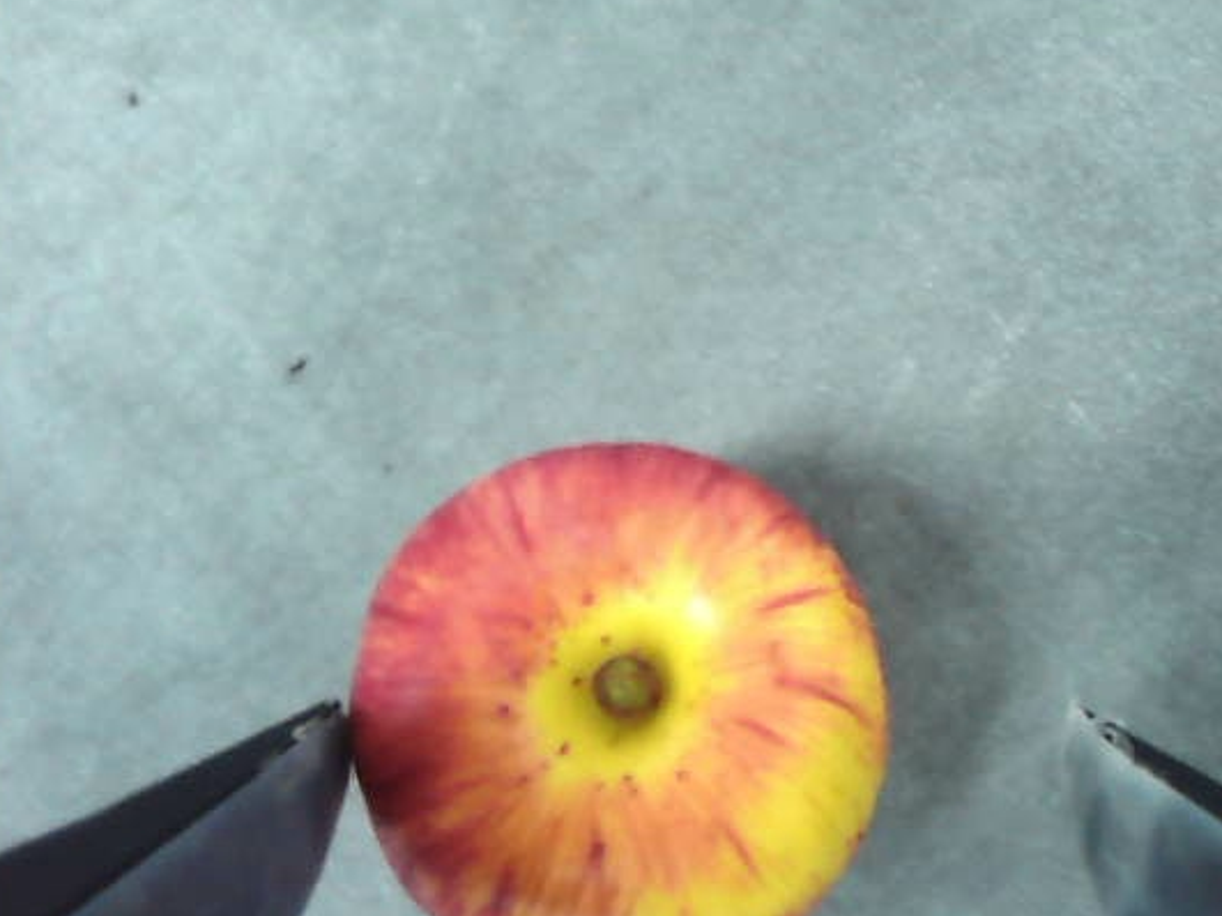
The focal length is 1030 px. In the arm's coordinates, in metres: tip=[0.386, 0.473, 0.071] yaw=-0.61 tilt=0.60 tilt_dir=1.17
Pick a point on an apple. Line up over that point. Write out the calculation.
Apple: pixel (622, 739)
Where the gripper would land: (728, 731)
Offset right in the image ≈ -0.009 m
Offset up in the image ≈ 0.000 m
Image right, in the arm's axes = (cos(yaw), sin(yaw)) = (cos(-0.61), sin(-0.61)) = (0.820, -0.573)
Image up, in the arm's axes = (-sin(yaw), cos(yaw)) = (0.573, 0.820)
Move = offset right · image right + offset up · image up = -0.009 · (0.820, -0.573) + 0.000 · (0.573, 0.820) = (-0.007, 0.005) m
Goal = tip + move = (0.386, 0.473) + (-0.007, 0.005) = (0.379, 0.478) m
Length of the move = √((-0.007)² + 0.005²) = 0.009 m
Lined up to begin with (within 0.02 m)? 0.009 < 0.02, so yes
